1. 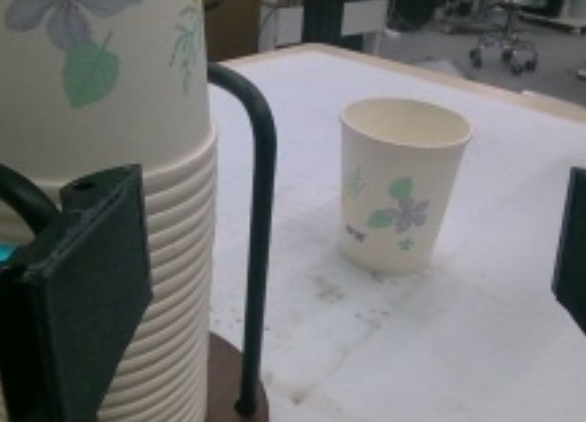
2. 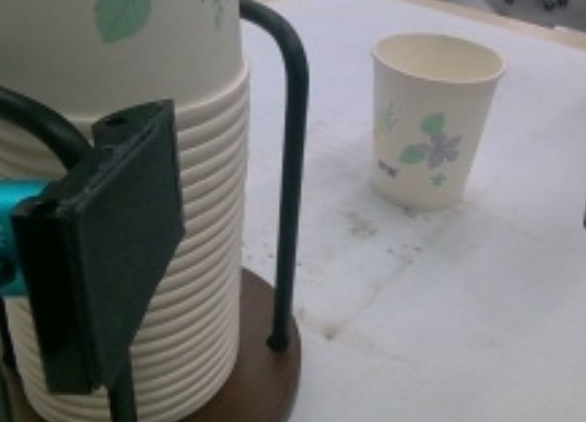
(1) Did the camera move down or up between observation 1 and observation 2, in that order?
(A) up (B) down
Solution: (B)
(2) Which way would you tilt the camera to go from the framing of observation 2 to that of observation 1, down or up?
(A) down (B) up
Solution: (B)
